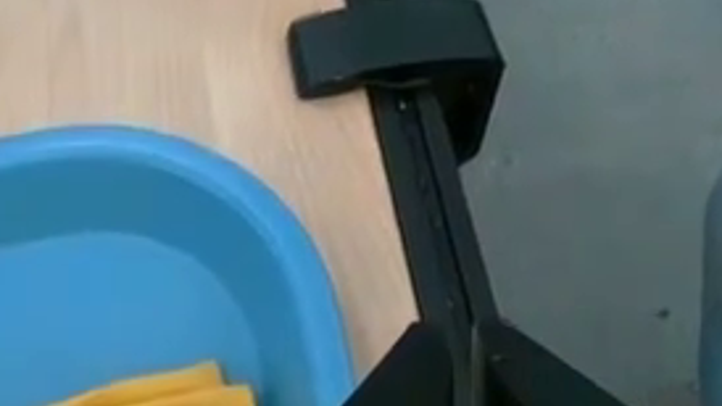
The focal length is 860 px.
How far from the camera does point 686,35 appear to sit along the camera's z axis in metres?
1.292

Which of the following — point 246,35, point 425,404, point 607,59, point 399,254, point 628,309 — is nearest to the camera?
point 425,404

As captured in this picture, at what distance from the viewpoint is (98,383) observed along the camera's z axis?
0.209 metres

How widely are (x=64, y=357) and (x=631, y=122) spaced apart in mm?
1111

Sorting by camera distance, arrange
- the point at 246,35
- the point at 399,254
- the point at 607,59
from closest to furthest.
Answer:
the point at 399,254
the point at 246,35
the point at 607,59

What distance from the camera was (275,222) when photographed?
0.207 meters

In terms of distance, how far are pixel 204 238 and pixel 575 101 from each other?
1.087m

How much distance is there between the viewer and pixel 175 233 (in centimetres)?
22.1

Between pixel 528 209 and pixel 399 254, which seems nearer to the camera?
pixel 399 254

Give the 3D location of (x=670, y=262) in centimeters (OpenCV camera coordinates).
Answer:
(40.3, 7.7, 110.7)

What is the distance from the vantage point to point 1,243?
22.7 cm

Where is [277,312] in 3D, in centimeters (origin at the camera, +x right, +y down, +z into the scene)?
(-1.9, 2.5, 19.9)

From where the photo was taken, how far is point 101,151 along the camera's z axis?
8.65 inches

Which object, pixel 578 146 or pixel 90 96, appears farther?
pixel 578 146

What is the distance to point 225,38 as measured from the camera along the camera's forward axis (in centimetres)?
26.4

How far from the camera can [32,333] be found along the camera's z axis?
0.216m

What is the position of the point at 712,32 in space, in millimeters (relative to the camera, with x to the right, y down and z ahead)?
(538, -260, 1294)

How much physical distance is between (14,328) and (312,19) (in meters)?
0.119

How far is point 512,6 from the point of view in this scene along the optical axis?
1.324 m

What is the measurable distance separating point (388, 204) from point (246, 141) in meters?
0.046

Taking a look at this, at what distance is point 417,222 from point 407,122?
33 millimetres

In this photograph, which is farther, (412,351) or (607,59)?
(607,59)

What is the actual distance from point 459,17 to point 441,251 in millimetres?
77
